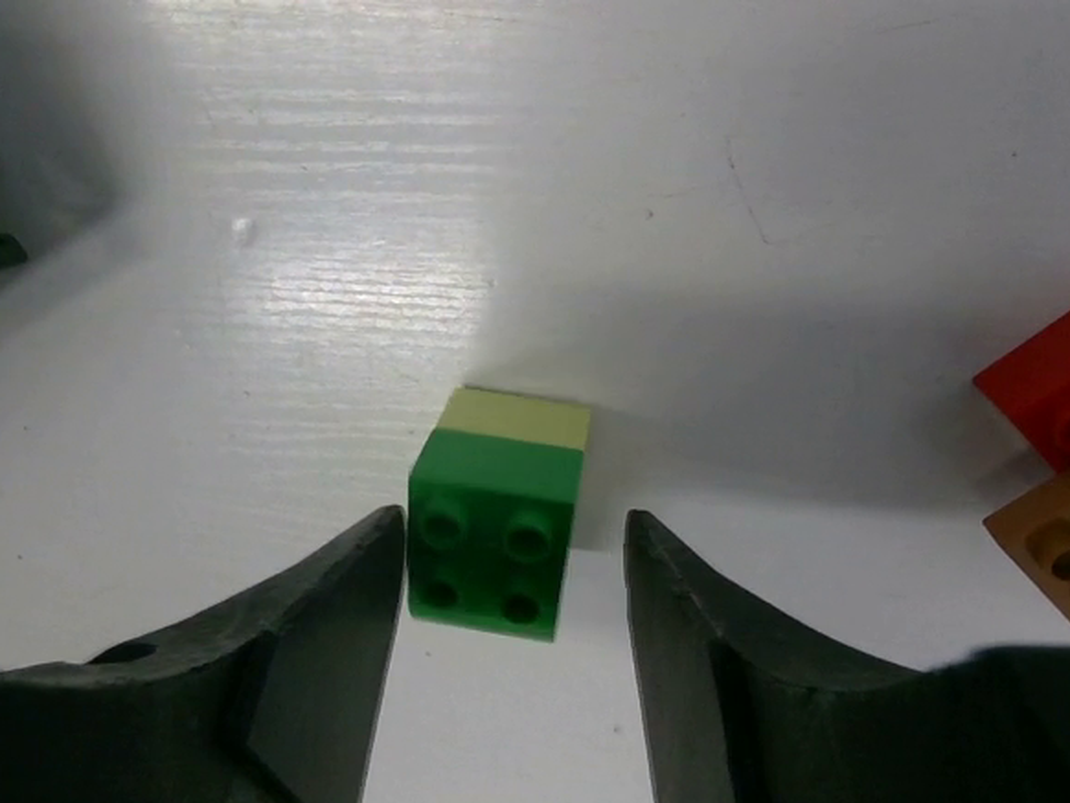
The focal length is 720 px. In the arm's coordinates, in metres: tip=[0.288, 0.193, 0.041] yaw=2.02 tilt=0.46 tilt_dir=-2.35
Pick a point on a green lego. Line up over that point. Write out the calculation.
Green lego: pixel (497, 542)
Where the gripper would land: (512, 526)
Gap right in the image ≈ 0.000 m
Gap up in the image ≈ 0.004 m
Image right, in the arm's axes = (cos(yaw), sin(yaw)) = (cos(2.02), sin(2.02)) = (-0.434, 0.901)
Image up, in the arm's axes = (-sin(yaw), cos(yaw)) = (-0.901, -0.434)
Move = gap right × image right + gap up × image up = 0.000 × (-0.434, 0.901) + 0.004 × (-0.901, -0.434) = (-0.004, -0.002) m
Target = tip + move = (0.288, 0.193) + (-0.004, -0.002) = (0.284, 0.191) m
Distance to move = √((-0.004)² + (-0.002)²) = 0.004 m
Lined up already (within 0.02 m)? 0.004 < 0.02, so yes
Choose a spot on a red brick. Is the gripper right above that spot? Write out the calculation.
Red brick: pixel (1056, 377)
Where the gripper would land: (512, 526)
Gap right in the image ≈ 0.101 m
Gap up in the image ≈ 0.033 m
Image right, in the arm's axes = (cos(yaw), sin(yaw)) = (cos(2.02), sin(2.02)) = (-0.434, 0.901)
Image up, in the arm's axes = (-sin(yaw), cos(yaw)) = (-0.901, -0.434)
Move = gap right × image right + gap up × image up = 0.101 × (-0.434, 0.901) + 0.033 × (-0.901, -0.434) = (-0.074, 0.077) m
Target = tip + move = (0.288, 0.193) + (-0.074, 0.077) = (0.214, 0.270) m
Distance to move = √((-0.074)² + 0.077²) = 0.107 m
Lined up (within 0.02 m)? 0.107 ≥ 0.02, so no
